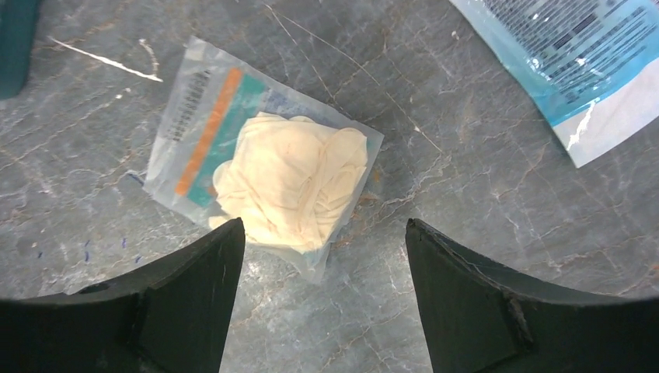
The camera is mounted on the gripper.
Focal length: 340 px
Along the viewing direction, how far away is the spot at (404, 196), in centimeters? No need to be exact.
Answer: ~20 cm
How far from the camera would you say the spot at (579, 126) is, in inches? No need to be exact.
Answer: ~7 in
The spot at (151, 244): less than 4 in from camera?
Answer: No
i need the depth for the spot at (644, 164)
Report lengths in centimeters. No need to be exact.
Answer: ~19 cm
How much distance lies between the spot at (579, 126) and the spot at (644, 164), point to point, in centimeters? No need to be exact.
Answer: ~5 cm
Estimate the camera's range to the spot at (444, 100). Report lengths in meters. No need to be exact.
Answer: ~0.19 m
